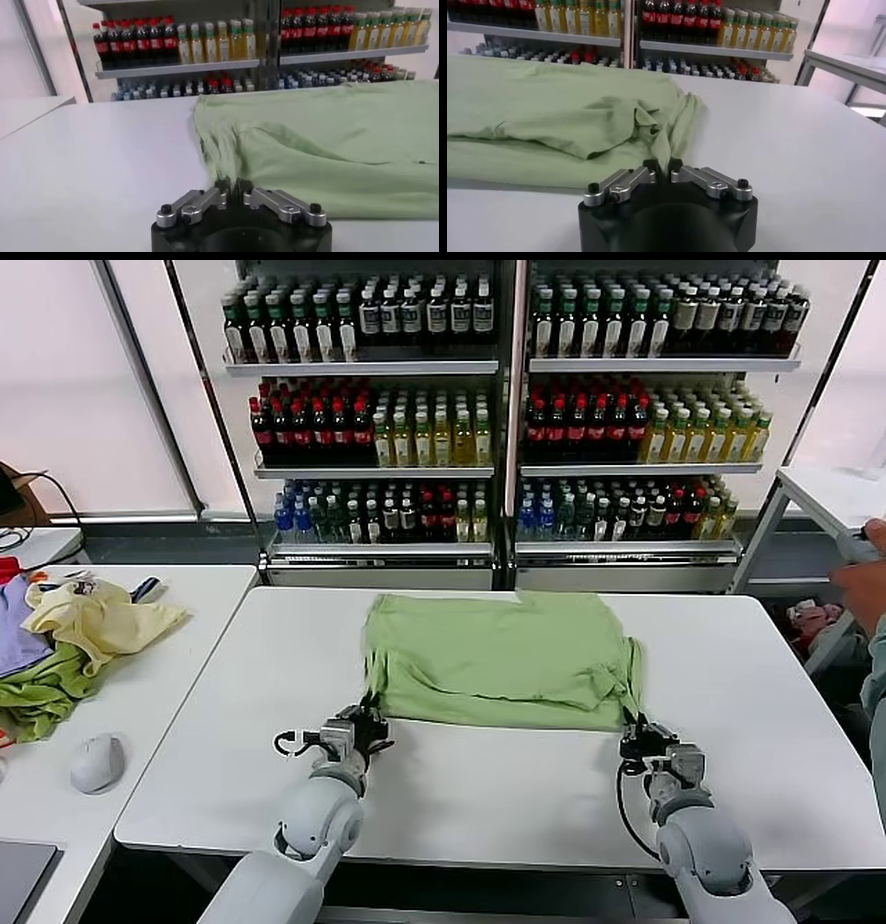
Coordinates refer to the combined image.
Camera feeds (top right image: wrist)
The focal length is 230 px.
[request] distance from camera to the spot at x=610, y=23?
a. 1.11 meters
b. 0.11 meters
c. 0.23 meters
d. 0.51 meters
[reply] a
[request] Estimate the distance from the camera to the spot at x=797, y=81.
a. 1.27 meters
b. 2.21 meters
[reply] a
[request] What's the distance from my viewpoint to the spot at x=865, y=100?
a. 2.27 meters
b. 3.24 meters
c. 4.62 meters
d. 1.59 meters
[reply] a
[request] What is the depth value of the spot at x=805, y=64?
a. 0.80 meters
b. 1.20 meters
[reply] b
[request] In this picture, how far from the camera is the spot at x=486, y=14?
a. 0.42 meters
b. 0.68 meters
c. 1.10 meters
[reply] c
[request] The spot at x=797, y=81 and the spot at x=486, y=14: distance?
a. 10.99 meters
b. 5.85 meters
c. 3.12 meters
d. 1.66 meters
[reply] d
